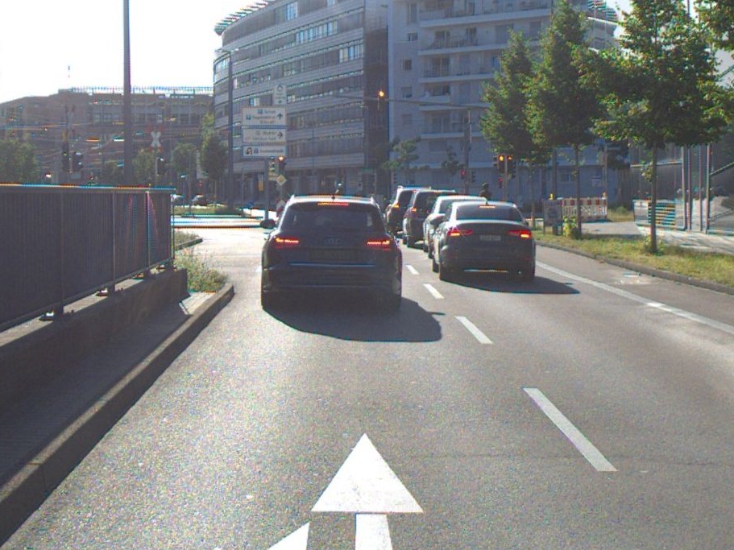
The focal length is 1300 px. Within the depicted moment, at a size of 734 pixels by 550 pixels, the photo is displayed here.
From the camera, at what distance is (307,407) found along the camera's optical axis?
9455 millimetres

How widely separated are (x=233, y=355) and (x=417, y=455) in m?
4.68

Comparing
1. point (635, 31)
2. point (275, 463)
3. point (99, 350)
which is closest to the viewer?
point (275, 463)

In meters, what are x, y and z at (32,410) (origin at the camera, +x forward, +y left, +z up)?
(8.32, 2.12, -0.82)

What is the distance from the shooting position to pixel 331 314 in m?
16.5

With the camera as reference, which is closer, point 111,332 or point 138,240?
point 111,332

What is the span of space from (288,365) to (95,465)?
442cm

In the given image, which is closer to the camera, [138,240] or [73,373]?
[73,373]

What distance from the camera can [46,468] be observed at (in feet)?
22.0

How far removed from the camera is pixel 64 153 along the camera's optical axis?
51847 mm

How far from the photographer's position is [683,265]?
25931mm

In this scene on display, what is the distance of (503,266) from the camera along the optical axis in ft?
76.0

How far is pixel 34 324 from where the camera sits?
33.2 ft

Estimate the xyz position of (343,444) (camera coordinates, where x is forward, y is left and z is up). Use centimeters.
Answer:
(817, 15, -100)

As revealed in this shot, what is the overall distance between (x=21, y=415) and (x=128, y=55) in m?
56.1

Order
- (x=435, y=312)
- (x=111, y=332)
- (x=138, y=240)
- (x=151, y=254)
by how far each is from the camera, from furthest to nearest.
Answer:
(x=435, y=312)
(x=151, y=254)
(x=138, y=240)
(x=111, y=332)

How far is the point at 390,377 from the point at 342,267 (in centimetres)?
503

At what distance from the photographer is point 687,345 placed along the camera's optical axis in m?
13.6

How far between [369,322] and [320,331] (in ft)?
3.92

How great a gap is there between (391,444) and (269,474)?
1.13 meters

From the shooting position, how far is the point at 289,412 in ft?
30.5

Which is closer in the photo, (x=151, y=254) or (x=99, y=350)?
(x=99, y=350)

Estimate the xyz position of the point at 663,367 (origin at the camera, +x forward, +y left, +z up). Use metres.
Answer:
(11.88, -2.69, -0.80)
